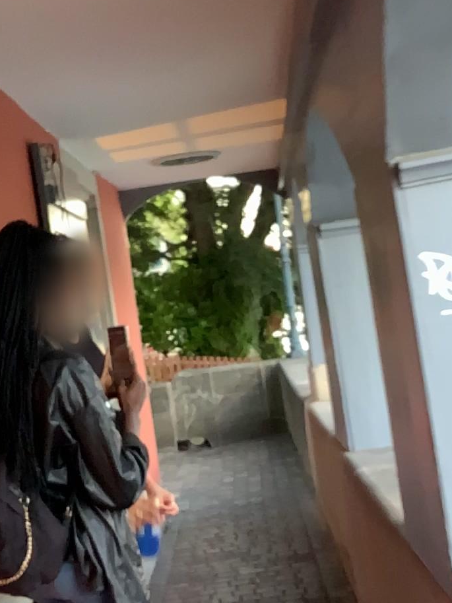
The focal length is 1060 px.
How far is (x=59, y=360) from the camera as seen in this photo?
224cm

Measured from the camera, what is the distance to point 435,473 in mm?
2148

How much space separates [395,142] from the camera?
228 cm

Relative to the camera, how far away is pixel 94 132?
4.64m

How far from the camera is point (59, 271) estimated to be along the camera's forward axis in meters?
2.45

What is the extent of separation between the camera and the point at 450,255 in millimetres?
2152

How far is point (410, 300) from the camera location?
2.12 meters

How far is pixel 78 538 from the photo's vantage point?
2.26 meters
